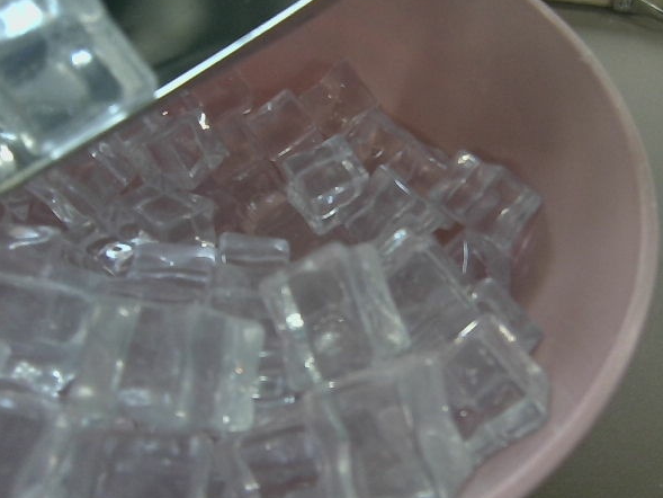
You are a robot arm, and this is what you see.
> Which has the lower depth value, the point at 391,74 or the point at 477,479? Use a full sentence.
Of the point at 477,479 and the point at 391,74, the one nearer the lens is the point at 477,479.
> So which is further, the point at 433,381 or the point at 607,471? Use a full sentence.
Between the point at 433,381 and the point at 607,471, the object deeper in the scene is the point at 607,471.
> Quick one: the point at 491,364 nearer the lens than the point at 637,456? Reply YES or NO.
YES
> how far apart the point at 637,456 and the point at 532,242
Use a full sentence.
The distance of the point at 637,456 from the point at 532,242 is about 9 cm.
